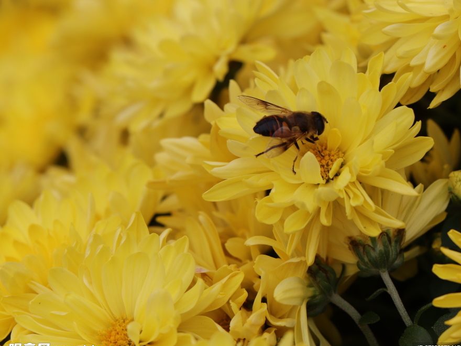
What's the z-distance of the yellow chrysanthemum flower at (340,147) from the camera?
133 millimeters.
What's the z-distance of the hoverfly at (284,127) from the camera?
128 millimeters.
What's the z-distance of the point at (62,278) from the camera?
130 millimeters.
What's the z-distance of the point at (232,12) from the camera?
165 millimeters.
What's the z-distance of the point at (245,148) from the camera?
130 millimeters.
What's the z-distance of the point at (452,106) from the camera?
176 millimeters.
